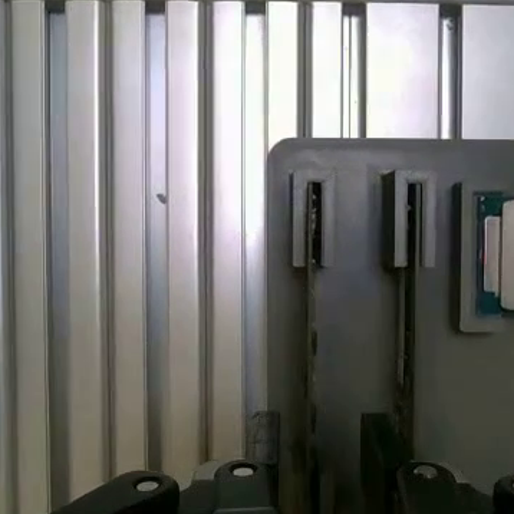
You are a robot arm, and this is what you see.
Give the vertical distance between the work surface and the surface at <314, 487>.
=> around 2.4 cm
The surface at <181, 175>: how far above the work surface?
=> around 0.0 cm
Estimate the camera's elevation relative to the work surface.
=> around 22.8 cm
